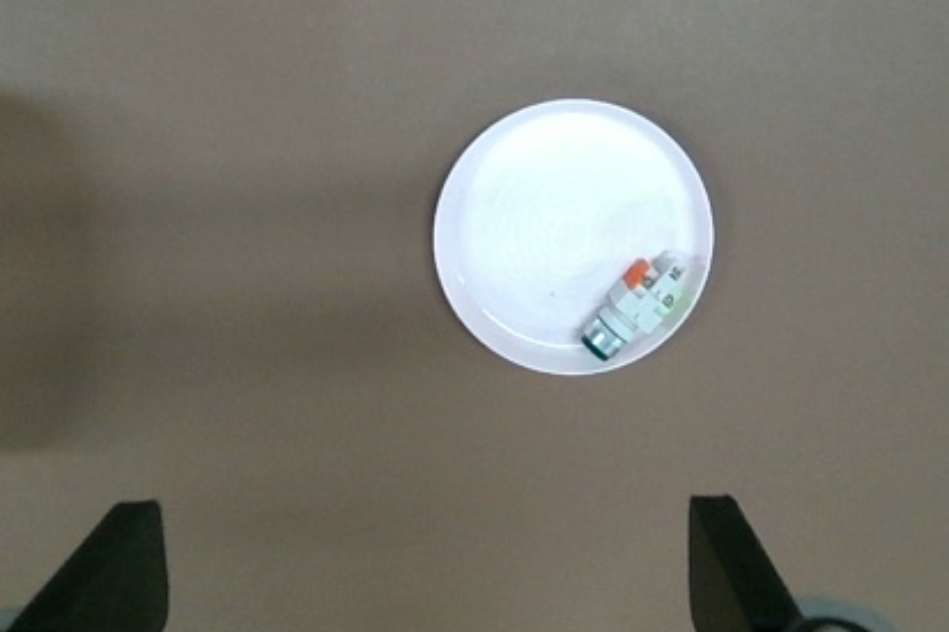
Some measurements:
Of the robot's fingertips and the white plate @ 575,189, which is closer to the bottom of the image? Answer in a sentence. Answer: The robot's fingertips are nearer the bottom of the image than the white plate @ 575,189.
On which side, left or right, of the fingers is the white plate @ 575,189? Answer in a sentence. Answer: In this image, the white plate @ 575,189 sits on the gripper's right.
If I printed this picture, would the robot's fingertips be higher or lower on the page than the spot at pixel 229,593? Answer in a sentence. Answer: In the picture, the robot's fingertips appear higher than the spot at pixel 229,593.
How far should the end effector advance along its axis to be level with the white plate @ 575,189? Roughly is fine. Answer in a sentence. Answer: The along-axis distance from the fingertips to the white plate @ 575,189 works out to 0.44 m.
